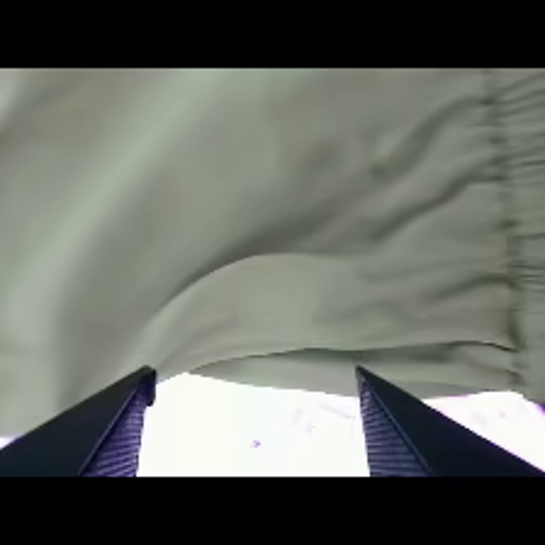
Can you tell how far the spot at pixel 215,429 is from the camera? 0.347 metres
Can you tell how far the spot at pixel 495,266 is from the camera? 0.285 metres
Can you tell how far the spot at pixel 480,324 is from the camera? 0.285 metres
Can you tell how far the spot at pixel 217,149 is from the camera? 0.299 metres
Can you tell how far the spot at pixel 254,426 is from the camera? 0.340 metres
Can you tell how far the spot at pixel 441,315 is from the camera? 0.287 metres
